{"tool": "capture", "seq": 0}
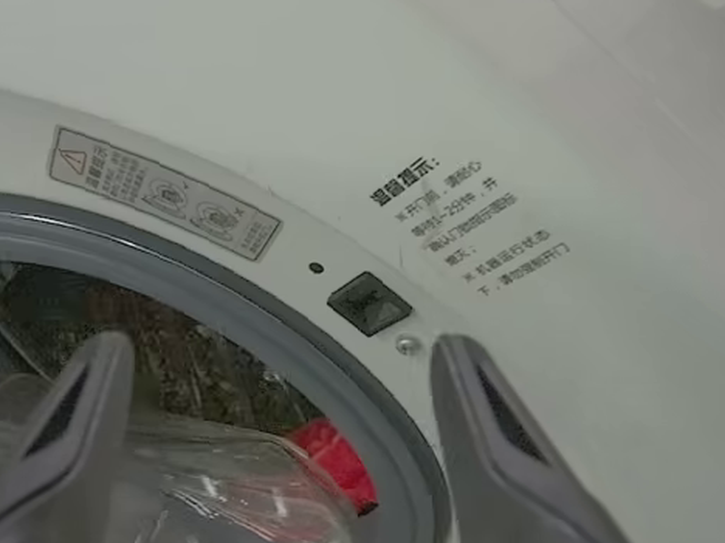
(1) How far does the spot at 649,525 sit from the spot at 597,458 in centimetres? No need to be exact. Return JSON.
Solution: {"estimate_cm": 4}
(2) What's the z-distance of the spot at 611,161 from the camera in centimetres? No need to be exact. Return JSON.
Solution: {"estimate_cm": 19}
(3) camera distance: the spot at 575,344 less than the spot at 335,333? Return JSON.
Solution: {"estimate": true}
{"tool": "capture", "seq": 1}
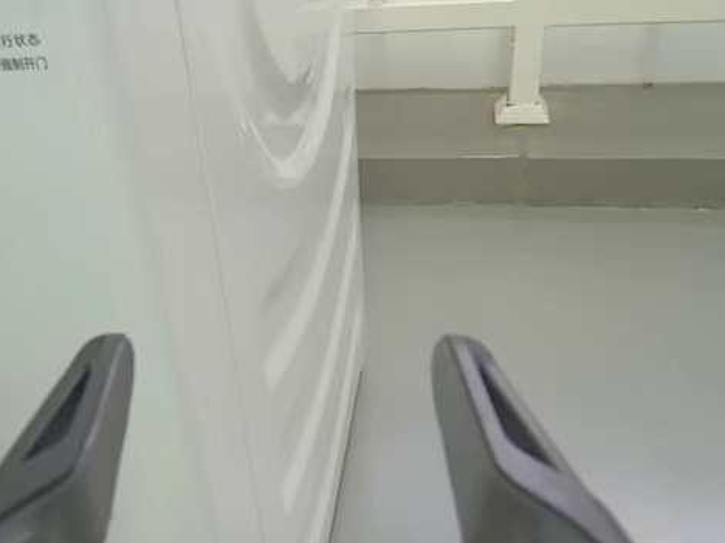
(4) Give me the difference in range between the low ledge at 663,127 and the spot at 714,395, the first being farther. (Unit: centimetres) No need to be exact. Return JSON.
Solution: {"estimate_cm": 28}
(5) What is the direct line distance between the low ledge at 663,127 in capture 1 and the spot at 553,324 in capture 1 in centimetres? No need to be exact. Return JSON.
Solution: {"estimate_cm": 36}
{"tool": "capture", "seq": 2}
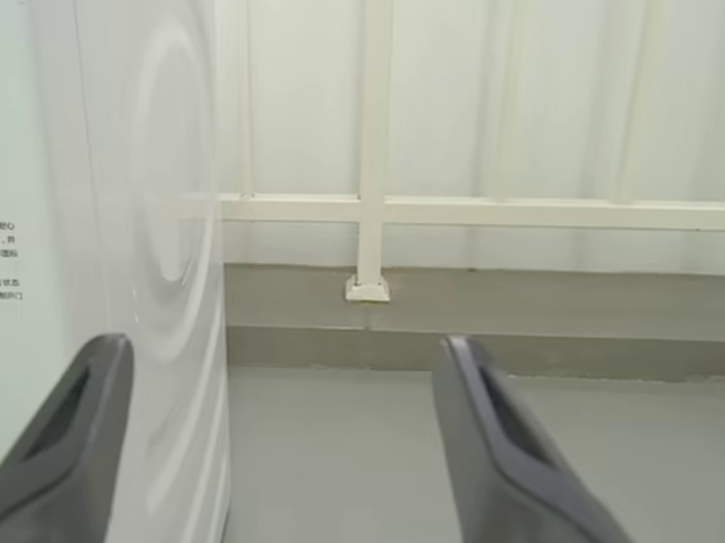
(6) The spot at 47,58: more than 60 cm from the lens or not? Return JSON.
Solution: {"estimate": false}
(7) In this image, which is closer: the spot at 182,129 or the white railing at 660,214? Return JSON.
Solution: {"estimate": "spot at 182,129"}
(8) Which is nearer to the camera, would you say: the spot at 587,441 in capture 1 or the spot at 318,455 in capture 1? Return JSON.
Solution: {"estimate": "spot at 318,455 in capture 1"}
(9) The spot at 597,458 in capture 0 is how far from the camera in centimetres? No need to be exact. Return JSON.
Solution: {"estimate_cm": 26}
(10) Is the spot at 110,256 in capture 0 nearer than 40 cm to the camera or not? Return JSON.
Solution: {"estimate": true}
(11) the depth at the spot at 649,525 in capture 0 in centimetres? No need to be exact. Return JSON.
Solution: {"estimate_cm": 28}
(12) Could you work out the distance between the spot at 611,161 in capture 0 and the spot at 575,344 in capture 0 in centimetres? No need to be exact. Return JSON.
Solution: {"estimate_cm": 6}
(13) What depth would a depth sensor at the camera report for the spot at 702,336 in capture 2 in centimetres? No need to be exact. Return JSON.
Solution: {"estimate_cm": 114}
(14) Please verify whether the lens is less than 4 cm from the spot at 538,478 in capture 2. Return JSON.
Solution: {"estimate": false}
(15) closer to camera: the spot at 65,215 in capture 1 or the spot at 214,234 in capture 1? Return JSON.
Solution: {"estimate": "spot at 65,215 in capture 1"}
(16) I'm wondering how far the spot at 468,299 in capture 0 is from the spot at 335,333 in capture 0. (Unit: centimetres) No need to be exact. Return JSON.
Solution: {"estimate_cm": 7}
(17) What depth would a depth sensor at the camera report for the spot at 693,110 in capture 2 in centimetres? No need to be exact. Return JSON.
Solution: {"estimate_cm": 117}
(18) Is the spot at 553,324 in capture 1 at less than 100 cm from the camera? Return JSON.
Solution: {"estimate": true}
